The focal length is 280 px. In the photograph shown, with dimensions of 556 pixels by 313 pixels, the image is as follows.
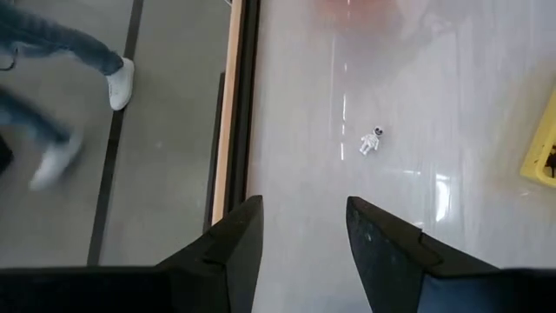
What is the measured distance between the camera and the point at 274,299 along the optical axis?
0.31 m

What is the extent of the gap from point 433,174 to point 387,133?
6.3 centimetres

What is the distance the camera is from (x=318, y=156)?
32.6 cm

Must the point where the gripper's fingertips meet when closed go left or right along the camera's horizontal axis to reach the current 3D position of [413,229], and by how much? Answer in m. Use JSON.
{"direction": "right", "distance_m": 0.026}

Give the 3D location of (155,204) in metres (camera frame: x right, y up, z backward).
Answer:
(-0.597, -0.217, -1.344)

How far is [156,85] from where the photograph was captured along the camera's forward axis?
1.48m

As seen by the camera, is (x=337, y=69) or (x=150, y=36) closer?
(x=337, y=69)

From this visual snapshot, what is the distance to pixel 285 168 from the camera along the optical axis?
0.34 meters

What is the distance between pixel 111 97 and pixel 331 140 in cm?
154.9

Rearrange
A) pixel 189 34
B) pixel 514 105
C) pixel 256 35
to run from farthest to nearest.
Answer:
1. pixel 189 34
2. pixel 256 35
3. pixel 514 105

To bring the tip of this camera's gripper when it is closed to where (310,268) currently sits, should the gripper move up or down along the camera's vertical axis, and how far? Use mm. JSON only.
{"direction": "down", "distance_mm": 100}

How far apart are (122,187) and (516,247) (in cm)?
155.0

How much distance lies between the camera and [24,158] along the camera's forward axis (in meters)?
1.65

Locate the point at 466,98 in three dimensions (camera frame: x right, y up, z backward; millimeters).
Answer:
(197, 64, -294)

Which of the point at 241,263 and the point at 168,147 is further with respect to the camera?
the point at 168,147

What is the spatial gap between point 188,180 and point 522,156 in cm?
124.4

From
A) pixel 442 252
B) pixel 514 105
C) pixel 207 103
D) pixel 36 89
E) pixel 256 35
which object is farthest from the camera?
pixel 36 89

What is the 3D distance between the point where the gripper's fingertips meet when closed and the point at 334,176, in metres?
0.21

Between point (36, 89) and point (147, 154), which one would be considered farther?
point (36, 89)

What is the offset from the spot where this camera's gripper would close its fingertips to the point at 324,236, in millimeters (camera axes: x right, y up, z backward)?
(38, -66, -200)

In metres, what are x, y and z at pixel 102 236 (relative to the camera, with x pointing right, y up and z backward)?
(-0.899, -0.390, -1.406)

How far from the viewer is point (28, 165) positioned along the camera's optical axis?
64.18 inches

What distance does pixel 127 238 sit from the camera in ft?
4.46

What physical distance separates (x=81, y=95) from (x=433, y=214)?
1.93 m

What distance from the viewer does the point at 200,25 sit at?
147.9 centimetres

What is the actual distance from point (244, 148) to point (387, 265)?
285 mm

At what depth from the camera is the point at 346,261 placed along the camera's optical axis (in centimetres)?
29.9
